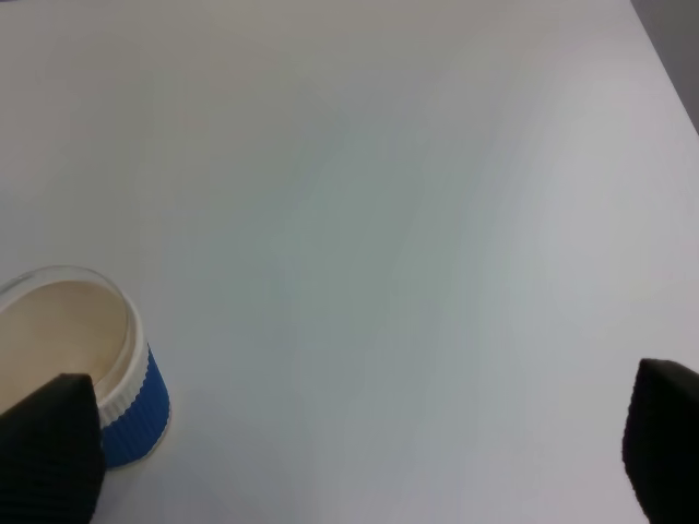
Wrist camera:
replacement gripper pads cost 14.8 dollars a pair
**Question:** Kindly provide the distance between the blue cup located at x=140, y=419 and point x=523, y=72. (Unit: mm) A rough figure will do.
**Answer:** 394 mm

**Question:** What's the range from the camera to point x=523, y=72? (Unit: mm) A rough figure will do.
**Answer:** 530 mm

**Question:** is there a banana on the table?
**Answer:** no, there isn't

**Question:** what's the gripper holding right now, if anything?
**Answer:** nothing, it looks empty

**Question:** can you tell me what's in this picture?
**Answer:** a mostly bare pale tabletop with a blue and white round container at the lower left and two dark gripper fingers at the bottom corners.

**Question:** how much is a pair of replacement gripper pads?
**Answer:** 14.8 dollars

